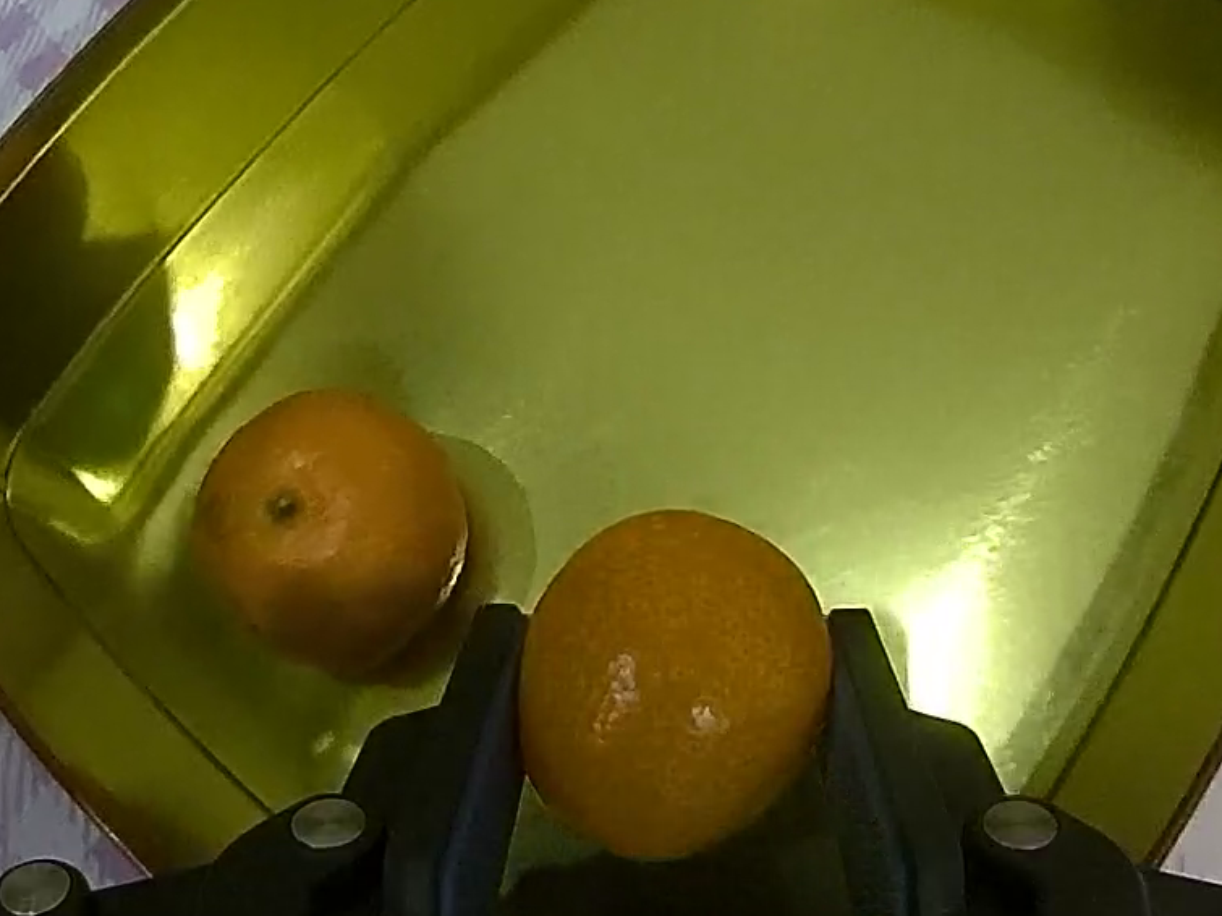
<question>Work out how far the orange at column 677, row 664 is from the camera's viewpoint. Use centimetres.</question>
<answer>Approximately 10.0 cm.</answer>
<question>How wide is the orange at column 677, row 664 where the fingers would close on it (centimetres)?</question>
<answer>Approximately 3.4 cm.</answer>
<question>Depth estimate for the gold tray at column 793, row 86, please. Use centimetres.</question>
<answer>Approximately 17.5 cm.</answer>
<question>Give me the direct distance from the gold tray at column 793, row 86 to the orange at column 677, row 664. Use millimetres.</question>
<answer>Approximately 114 mm.</answer>
